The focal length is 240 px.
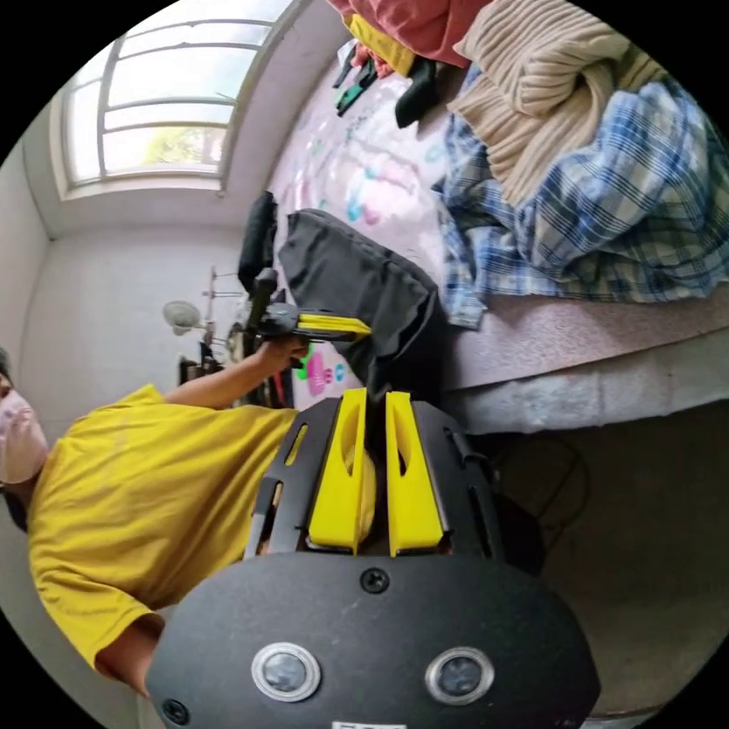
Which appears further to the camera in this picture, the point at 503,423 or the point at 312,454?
the point at 503,423

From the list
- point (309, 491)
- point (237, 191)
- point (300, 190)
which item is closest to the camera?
point (309, 491)

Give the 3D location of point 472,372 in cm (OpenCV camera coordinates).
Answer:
(12.3, 0.8, 26.2)

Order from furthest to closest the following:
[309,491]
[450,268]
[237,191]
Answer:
1. [237,191]
2. [450,268]
3. [309,491]

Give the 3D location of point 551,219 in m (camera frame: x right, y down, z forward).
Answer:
(0.125, -0.102, 0.122)

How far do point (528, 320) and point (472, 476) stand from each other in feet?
0.67

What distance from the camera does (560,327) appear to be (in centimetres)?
18.1

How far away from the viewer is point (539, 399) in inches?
7.96

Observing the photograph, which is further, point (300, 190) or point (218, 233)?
point (218, 233)

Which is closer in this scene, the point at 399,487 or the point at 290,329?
the point at 399,487

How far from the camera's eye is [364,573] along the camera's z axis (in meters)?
0.04

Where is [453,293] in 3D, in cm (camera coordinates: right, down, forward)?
(10.6, -8.7, 27.9)

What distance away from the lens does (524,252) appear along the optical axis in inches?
6.68

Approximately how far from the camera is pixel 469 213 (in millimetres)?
243

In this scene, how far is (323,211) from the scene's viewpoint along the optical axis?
61.0cm

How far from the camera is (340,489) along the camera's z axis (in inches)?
2.62

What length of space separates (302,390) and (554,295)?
0.65 m

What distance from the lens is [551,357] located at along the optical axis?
7.48 inches

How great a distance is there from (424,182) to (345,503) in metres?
0.42

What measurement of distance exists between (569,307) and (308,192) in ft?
2.89

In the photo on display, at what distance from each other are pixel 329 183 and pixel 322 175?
10.7cm

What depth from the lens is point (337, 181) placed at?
557 mm

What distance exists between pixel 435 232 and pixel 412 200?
88 mm
